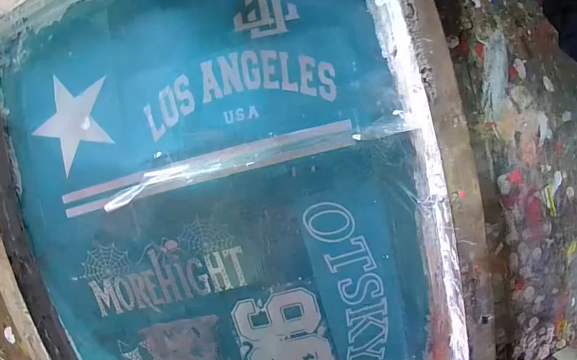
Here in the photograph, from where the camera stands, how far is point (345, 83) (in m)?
0.309

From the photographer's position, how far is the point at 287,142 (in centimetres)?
31.0

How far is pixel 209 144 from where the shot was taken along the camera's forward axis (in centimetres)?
31.0

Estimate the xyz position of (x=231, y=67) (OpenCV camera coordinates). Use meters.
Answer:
(-0.049, -0.095, 0.306)

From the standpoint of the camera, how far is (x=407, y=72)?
29.0 centimetres

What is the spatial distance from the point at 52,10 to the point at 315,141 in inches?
11.68

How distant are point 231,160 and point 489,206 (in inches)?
9.71

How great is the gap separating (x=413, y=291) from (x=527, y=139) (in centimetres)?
19.2

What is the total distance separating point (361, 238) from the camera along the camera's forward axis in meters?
0.320

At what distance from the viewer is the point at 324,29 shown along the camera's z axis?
11.92 inches

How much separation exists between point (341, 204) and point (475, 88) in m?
0.169

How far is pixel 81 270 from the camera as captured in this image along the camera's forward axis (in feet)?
1.039

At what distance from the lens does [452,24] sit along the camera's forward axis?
0.305 metres

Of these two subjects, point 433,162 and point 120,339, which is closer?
point 433,162

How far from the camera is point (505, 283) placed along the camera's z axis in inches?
12.92

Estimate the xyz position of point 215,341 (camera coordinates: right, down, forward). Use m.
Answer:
(-0.071, 0.153, 0.326)

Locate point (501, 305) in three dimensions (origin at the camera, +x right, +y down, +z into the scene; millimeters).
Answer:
(223, 133, 331)

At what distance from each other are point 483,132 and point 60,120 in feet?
1.311

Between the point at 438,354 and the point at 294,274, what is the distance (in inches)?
7.04
